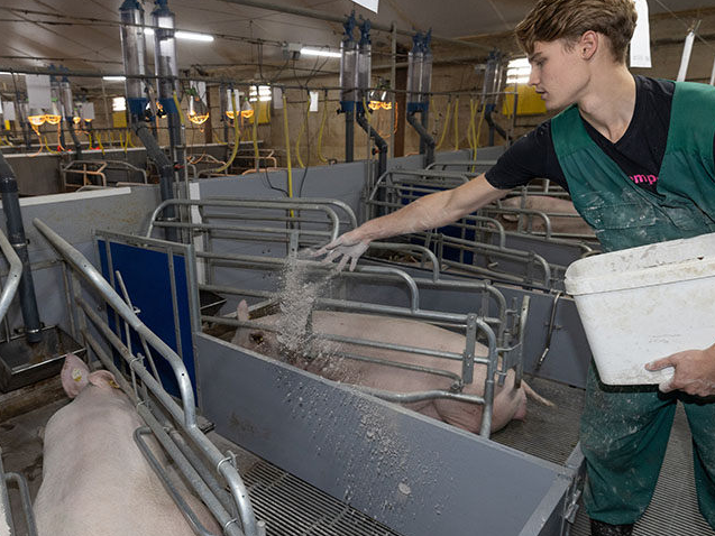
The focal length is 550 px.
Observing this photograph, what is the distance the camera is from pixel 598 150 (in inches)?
59.2

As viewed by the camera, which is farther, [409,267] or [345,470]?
[409,267]

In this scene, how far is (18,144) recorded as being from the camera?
9895mm

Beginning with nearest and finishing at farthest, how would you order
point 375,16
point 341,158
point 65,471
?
point 65,471 < point 375,16 < point 341,158

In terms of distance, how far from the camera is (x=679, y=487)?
8.13 feet

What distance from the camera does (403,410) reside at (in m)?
2.05

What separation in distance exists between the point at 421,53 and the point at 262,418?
545 cm

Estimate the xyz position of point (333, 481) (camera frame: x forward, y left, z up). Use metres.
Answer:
(2.42, 0.11, -0.98)

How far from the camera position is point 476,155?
25.1ft

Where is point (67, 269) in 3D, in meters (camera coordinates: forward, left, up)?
(3.37, 1.82, -0.02)

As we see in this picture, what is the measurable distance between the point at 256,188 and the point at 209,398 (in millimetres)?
2456

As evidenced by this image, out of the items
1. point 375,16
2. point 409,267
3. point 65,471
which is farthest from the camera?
point 375,16

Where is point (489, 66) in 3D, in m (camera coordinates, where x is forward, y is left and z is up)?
(8.33, -1.88, 2.87)

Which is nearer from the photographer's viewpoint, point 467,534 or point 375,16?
point 467,534

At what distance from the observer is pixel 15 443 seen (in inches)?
111

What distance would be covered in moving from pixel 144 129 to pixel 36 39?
34.2ft

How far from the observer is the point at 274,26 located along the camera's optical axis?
1114 cm

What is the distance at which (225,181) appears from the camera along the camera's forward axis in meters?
4.66

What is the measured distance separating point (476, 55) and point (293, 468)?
8733 mm

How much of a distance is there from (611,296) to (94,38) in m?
13.0

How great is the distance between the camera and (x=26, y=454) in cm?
274

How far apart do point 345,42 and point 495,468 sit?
4944 millimetres

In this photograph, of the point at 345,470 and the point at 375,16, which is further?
the point at 375,16
